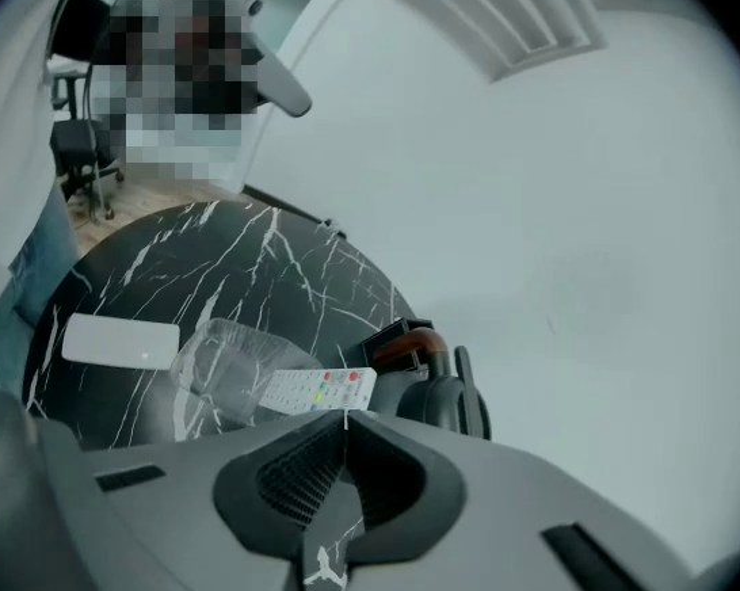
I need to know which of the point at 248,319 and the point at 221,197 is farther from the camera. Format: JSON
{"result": "point at 221,197"}
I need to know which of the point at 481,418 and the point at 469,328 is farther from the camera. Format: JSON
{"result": "point at 469,328"}
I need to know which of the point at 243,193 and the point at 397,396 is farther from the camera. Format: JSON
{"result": "point at 243,193"}
